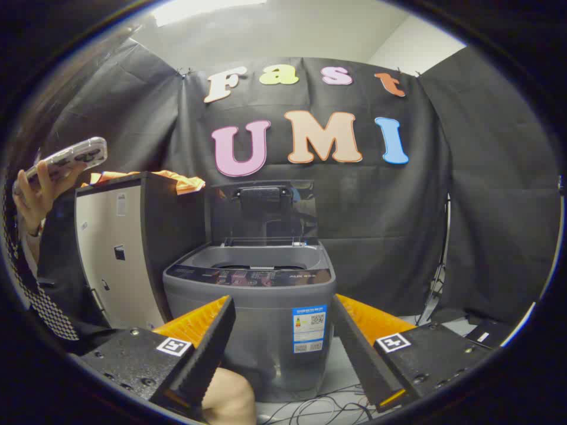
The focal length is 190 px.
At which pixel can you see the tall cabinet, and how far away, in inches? (121, 248), 12.7 inches
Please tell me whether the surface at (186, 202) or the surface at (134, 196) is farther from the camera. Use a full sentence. Of the surface at (186, 202) and the surface at (134, 196), the camera is farther from the surface at (186, 202).
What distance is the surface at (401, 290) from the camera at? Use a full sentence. As far as I can tell, the surface at (401, 290) is 32.4 inches from the camera.
